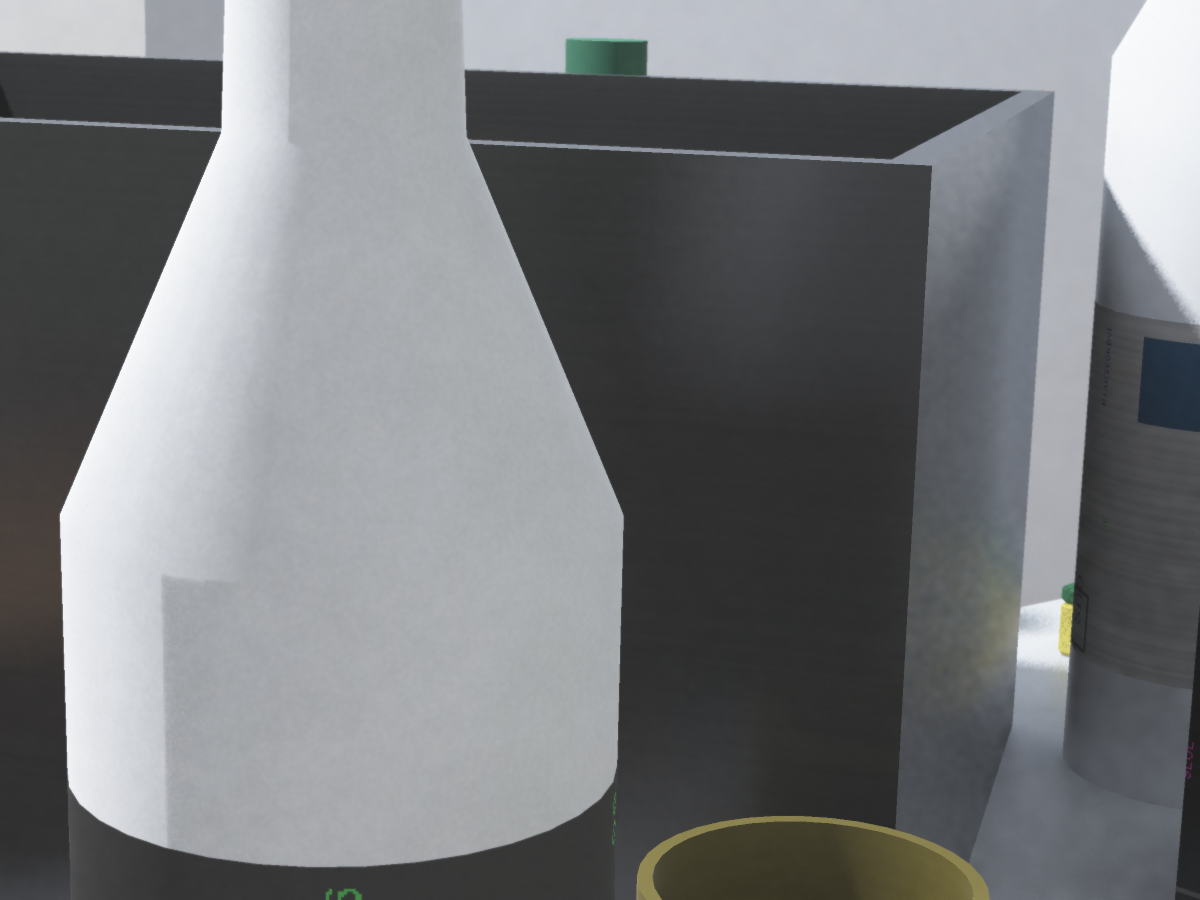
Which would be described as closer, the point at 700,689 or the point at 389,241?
the point at 389,241

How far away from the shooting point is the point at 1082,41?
3.147 meters

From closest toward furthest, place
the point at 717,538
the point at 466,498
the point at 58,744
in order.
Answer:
the point at 466,498 → the point at 717,538 → the point at 58,744

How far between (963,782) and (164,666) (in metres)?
0.388

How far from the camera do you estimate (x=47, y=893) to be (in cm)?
54.6

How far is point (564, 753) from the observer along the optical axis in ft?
0.945

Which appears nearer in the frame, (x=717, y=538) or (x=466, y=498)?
(x=466, y=498)

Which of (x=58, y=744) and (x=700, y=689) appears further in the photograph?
(x=58, y=744)

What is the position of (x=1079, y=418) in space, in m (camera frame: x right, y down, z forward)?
(0.705, -0.046, 3.265)

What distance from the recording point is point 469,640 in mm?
273

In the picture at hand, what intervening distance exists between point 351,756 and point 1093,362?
19.17 inches

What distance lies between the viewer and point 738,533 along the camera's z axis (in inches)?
18.81

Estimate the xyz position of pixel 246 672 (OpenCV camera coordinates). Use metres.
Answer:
(-0.043, 0.027, 0.270)

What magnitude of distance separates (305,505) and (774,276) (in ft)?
0.699

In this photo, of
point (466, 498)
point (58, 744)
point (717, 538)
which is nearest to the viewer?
point (466, 498)

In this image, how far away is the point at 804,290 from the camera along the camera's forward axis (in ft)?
1.519

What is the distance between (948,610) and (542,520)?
0.938ft

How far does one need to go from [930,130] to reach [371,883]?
1.664 feet

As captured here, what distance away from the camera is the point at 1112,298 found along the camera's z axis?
0.699m

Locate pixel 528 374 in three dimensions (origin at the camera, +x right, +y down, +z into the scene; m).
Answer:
(-0.009, -0.010, 0.286)

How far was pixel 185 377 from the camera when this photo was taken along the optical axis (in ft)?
0.908

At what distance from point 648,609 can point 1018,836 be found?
241 mm

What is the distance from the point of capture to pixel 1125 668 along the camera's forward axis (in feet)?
2.321
